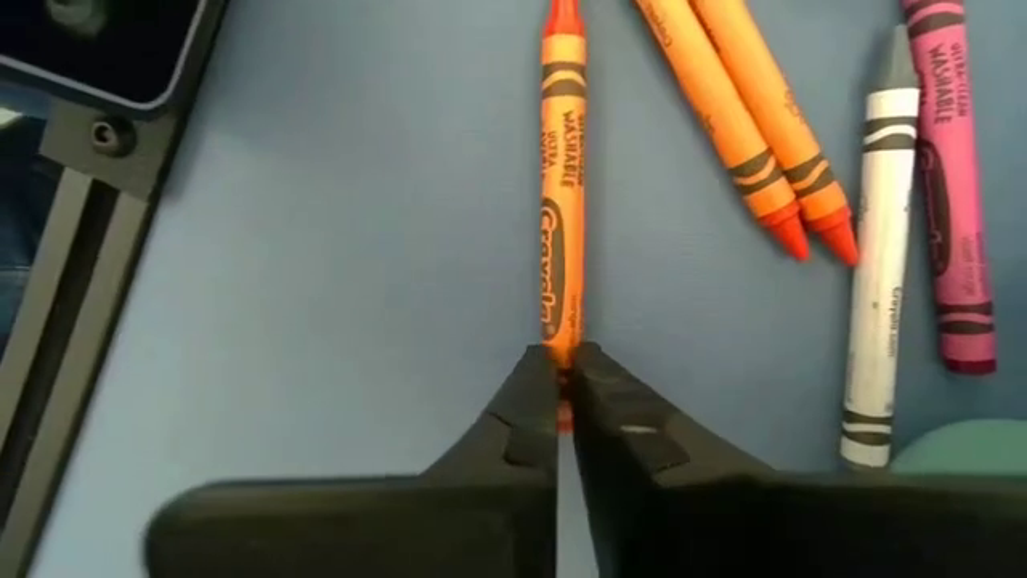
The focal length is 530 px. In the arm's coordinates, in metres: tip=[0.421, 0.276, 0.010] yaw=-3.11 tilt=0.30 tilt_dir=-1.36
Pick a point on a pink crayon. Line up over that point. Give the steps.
Pink crayon: pixel (965, 315)
Going straight down, the gripper lands at: (563, 369)
Offset right in the image ≈ 0.081 m
Offset up in the image ≈ 0.013 m
Image right, in the arm's axes = (cos(yaw), sin(yaw)) = (cos(-3.11), sin(-3.11)) = (-1.000, -0.032)
Image up, in the arm's axes = (-sin(yaw), cos(yaw)) = (0.032, -1.000)
Move = offset right × image right + offset up × image up = 0.081 × (-1.000, -0.032) + 0.013 × (0.032, -1.000) = (-0.081, -0.016) m
Target = tip + move = (0.421, 0.276) + (-0.081, -0.016) = (0.340, 0.260) m
Length of the move = √((-0.081)² + (-0.016)²) = 0.083 m
Lined up to begin with (within 0.02 m)? 0.083 ≥ 0.02, so no
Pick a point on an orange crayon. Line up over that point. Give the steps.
Orange crayon: pixel (740, 48)
Going straight down, the gripper lands at: (563, 369)
Offset right in the image ≈ 0.033 m
Offset up in the image ≈ 0.065 m
Image right, in the arm's axes = (cos(yaw), sin(yaw)) = (cos(-3.11), sin(-3.11)) = (-1.000, -0.032)
Image up, in the arm's axes = (-sin(yaw), cos(yaw)) = (0.032, -1.000)
Move = offset right × image right + offset up × image up = 0.033 × (-1.000, -0.032) + 0.065 × (0.032, -1.000) = (-0.031, -0.066) m
Target = tip + move = (0.421, 0.276) + (-0.031, -0.066) = (0.390, 0.210) m
Length of the move = √((-0.031)² + (-0.066)²) = 0.073 m
Lined up to begin with (within 0.02 m)? 0.073 ≥ 0.02, so no
